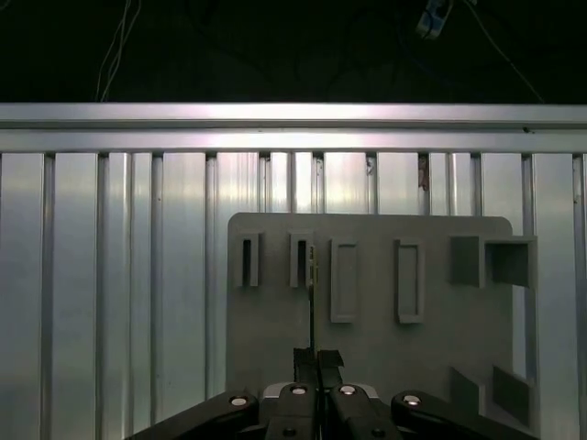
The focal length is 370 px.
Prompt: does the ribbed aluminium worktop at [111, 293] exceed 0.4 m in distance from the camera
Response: no

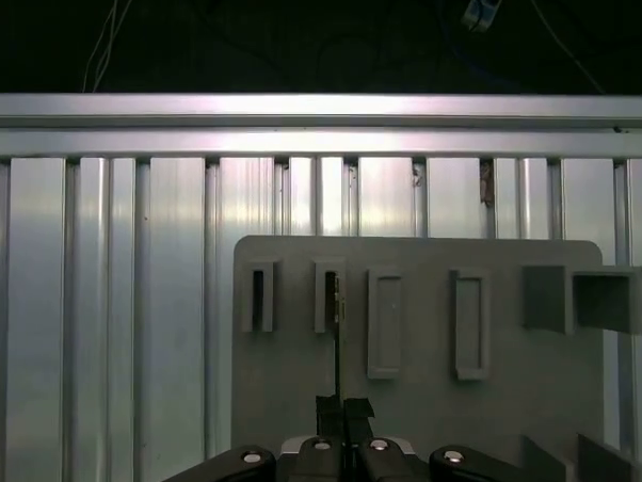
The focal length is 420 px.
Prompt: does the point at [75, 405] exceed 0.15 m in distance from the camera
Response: yes

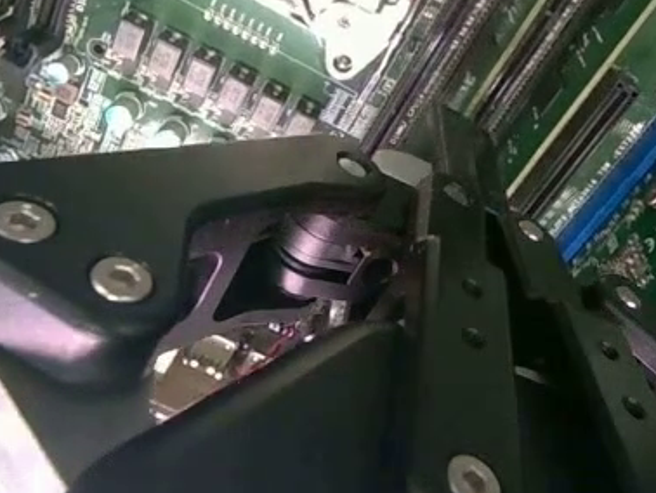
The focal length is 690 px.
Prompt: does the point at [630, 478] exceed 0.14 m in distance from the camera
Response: no

